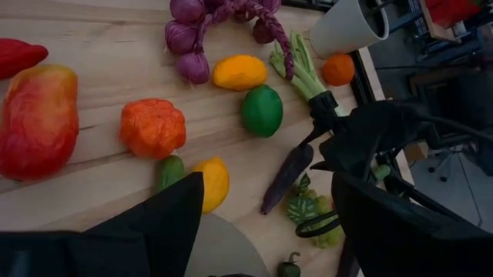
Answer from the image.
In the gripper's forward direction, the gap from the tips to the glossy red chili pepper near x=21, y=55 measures 0.164 meters.
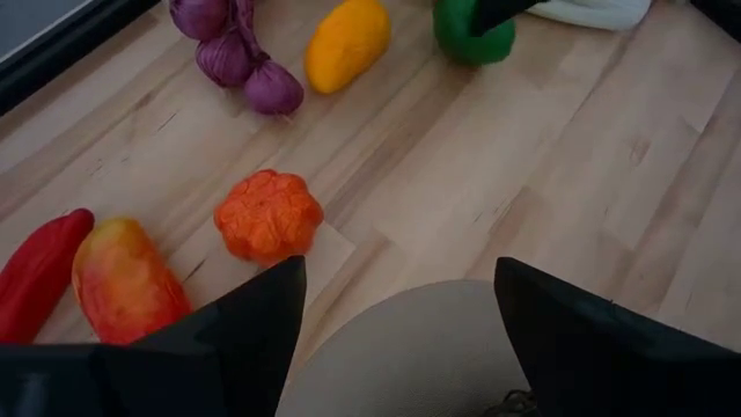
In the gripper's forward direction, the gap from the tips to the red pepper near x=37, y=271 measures 0.134 meters.
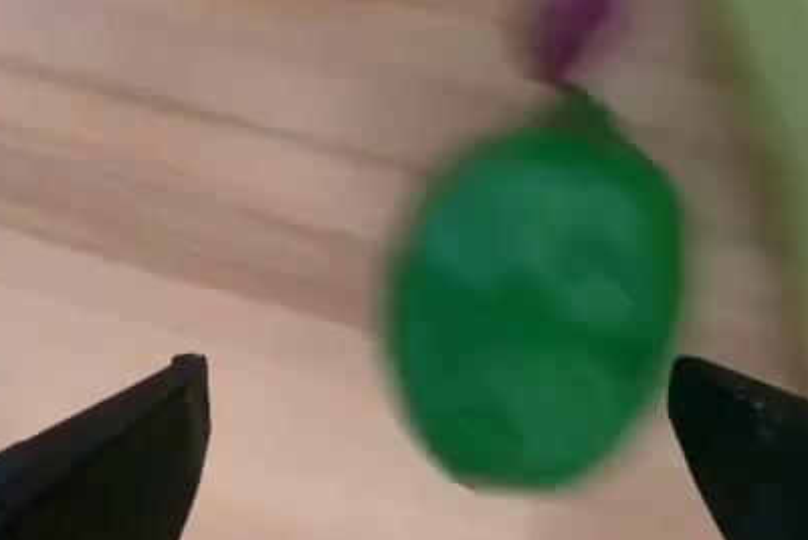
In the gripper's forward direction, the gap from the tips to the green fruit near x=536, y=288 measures 0.023 meters.
